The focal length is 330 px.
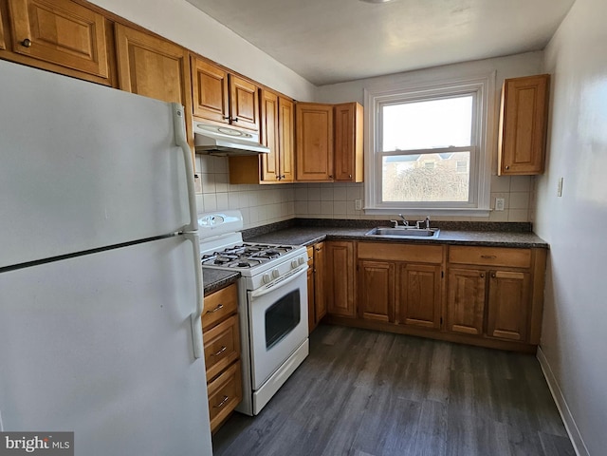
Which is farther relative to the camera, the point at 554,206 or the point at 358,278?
the point at 358,278

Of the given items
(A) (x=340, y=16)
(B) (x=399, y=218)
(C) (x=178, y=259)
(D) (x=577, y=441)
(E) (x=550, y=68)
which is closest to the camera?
(C) (x=178, y=259)

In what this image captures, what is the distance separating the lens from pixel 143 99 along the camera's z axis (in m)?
1.11

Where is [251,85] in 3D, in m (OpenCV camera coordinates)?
(-0.39, -1.07, 2.50)

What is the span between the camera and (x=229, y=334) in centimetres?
184

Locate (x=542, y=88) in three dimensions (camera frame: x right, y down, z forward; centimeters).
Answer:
(181, -105, 253)

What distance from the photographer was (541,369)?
94.6 inches

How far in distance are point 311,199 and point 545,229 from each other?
215cm

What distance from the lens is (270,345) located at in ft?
6.84

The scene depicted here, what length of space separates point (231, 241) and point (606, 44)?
7.95 feet

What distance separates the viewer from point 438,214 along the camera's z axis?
3260 mm

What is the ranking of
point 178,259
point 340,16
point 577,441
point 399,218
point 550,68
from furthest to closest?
point 399,218 → point 550,68 → point 340,16 → point 577,441 → point 178,259

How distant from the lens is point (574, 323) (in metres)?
1.82

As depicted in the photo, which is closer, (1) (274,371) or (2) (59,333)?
(2) (59,333)

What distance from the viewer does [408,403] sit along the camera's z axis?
81.8 inches

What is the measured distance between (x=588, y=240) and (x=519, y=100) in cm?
144

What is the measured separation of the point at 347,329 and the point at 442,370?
37.0 inches

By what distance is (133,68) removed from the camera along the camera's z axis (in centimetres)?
158

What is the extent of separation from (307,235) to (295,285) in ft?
2.65

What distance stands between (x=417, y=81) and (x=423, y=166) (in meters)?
0.81

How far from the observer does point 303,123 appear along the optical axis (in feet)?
10.4

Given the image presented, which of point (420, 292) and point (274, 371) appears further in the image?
point (420, 292)

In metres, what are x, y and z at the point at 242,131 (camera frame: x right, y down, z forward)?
(-0.44, -0.69, 2.38)
